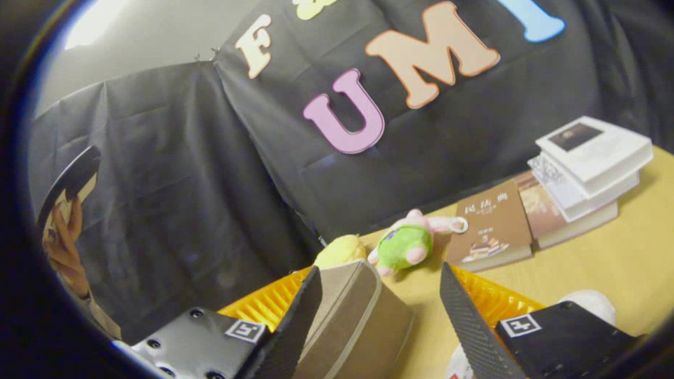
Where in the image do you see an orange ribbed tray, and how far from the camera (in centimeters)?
[494, 299], 8.6 centimeters

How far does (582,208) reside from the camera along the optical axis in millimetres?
226

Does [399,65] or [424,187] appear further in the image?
[424,187]

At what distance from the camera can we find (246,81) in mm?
1087

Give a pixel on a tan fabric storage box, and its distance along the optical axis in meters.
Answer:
(355, 342), 0.238 meters

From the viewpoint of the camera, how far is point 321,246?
123.4 cm

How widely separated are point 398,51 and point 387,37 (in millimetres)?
77

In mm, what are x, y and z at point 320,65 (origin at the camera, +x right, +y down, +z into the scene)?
(-92, -576, 855)

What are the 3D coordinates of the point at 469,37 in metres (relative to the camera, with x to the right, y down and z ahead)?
(0.392, -0.559, 0.521)

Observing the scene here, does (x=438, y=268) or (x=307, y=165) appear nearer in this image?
(x=438, y=268)

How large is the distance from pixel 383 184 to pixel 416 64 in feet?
1.768

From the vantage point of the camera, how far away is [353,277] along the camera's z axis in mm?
304

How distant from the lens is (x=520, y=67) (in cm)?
47.6

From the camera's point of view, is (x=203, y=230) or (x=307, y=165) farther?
(x=307, y=165)

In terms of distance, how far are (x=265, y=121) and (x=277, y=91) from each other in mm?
183

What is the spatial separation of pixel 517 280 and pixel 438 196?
1.935 feet

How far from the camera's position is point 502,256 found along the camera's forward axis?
32.7cm

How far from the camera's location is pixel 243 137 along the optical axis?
3.868ft

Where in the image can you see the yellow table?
[646, 254]

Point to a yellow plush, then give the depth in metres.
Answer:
(340, 249), 0.668 metres

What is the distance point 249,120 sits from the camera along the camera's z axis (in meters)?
1.149
